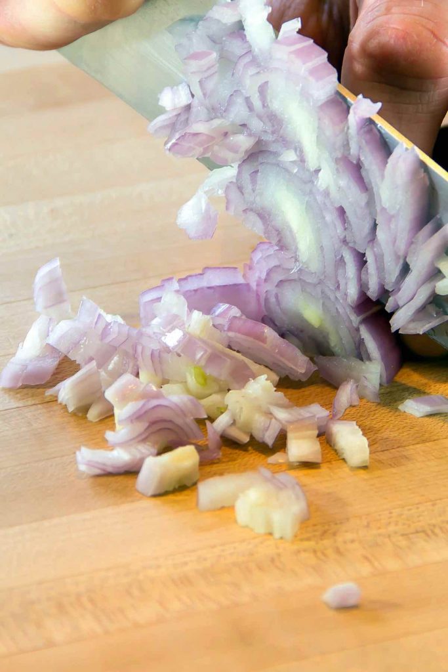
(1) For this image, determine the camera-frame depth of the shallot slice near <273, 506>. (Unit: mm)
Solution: 250
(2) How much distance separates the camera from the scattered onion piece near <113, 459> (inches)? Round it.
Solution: 10
